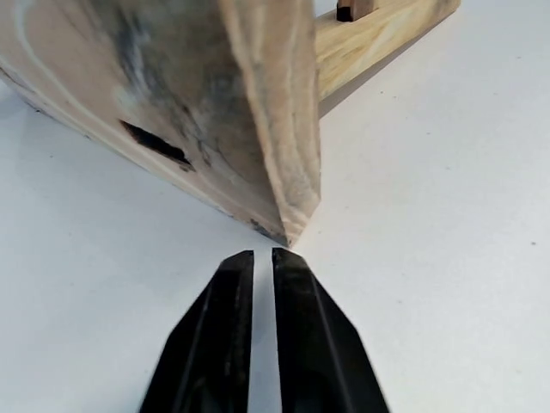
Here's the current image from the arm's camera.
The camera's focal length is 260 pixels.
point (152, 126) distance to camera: 8 cm.
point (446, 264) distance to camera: 10 cm.
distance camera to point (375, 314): 9 cm.
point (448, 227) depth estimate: 11 cm.
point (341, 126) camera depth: 14 cm.
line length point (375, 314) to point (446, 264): 3 cm.
